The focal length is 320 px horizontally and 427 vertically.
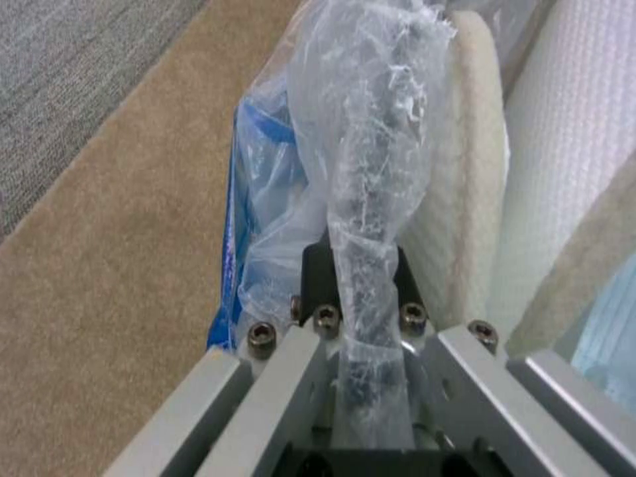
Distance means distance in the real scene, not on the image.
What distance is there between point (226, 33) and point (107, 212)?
13.84 inches

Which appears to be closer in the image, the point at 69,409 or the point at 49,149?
the point at 69,409

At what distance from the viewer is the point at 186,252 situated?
0.412 m

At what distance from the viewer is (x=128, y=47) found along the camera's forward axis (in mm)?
532

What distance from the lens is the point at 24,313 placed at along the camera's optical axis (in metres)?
0.338

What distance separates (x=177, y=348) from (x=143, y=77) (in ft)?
1.136

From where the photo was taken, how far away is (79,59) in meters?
0.494

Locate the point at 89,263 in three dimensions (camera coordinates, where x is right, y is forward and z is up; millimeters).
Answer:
(-268, 376, -20)

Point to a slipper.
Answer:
[467,165]

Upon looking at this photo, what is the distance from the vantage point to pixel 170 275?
1.297 ft

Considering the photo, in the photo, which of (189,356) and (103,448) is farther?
(189,356)

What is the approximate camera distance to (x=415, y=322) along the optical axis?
3.95 inches

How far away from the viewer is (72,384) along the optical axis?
32.4cm

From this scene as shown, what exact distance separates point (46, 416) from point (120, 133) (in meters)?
0.287

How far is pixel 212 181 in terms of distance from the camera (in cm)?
46.5

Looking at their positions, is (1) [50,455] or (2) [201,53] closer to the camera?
(1) [50,455]

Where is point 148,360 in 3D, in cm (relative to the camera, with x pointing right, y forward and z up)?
(-18.6, 35.1, -9.9)

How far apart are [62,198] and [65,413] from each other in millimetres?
202
